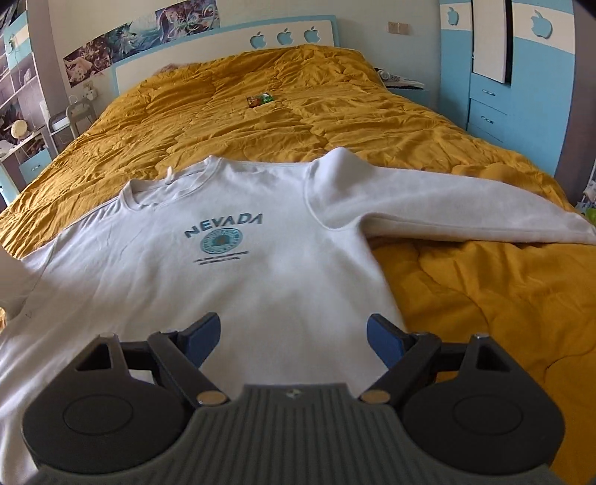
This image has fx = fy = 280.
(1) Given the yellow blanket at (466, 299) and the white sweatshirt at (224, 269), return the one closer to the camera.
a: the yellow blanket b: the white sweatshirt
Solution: a
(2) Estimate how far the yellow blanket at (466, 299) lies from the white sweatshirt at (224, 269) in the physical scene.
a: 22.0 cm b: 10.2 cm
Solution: a
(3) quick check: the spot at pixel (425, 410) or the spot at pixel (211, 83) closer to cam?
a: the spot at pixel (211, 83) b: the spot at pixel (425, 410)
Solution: b
